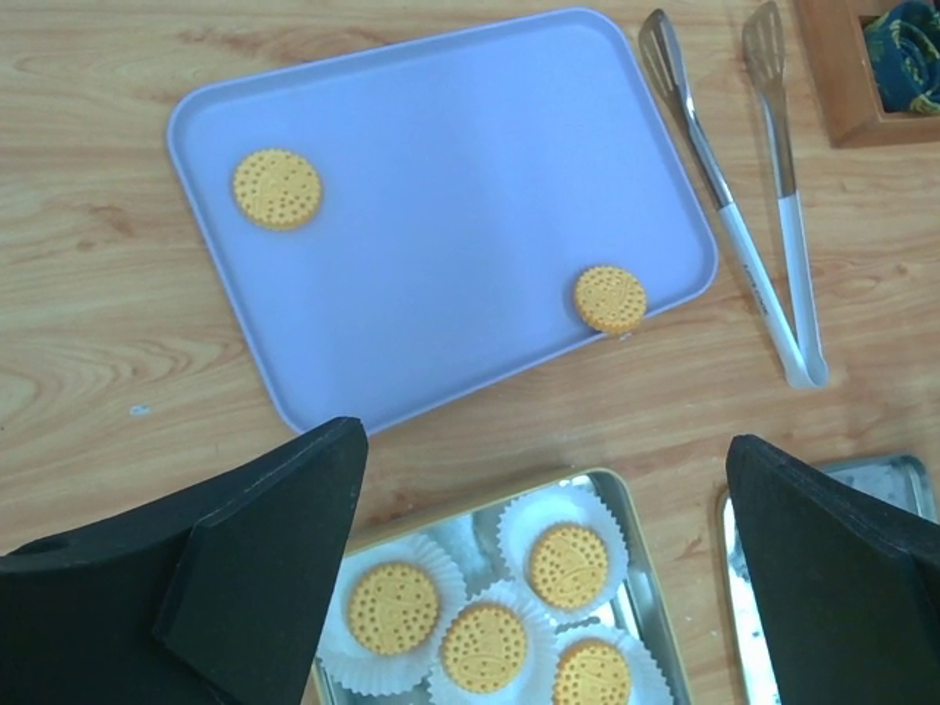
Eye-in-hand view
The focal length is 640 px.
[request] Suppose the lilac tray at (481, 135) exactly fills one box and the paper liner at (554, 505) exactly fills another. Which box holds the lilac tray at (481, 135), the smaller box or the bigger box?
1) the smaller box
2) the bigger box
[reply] 2)
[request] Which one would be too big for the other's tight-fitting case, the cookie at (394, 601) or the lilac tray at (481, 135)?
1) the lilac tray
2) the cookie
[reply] 1)
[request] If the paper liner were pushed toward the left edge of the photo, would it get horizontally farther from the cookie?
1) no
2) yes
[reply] 1)
